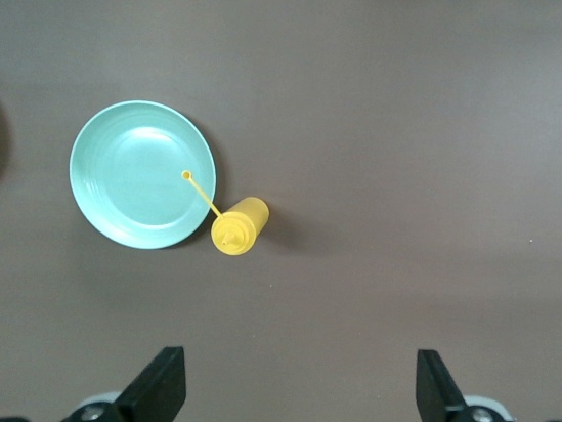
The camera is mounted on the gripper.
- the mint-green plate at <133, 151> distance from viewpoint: 54.4 cm
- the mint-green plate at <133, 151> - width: 19.7 cm
